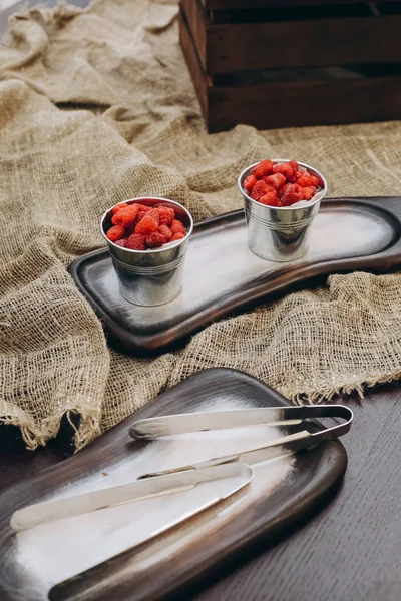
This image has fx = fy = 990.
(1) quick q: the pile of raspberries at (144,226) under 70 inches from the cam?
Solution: Yes.
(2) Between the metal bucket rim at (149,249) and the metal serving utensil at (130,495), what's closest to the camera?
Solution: The metal serving utensil.
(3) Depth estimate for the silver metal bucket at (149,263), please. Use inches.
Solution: 35.6 inches.
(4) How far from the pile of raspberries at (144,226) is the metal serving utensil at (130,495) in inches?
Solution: 10.4 inches.
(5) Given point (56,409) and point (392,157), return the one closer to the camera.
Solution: Point (56,409).
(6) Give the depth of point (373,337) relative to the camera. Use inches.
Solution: 36.4 inches.
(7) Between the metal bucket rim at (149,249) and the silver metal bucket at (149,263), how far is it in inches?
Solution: 0.5 inches.
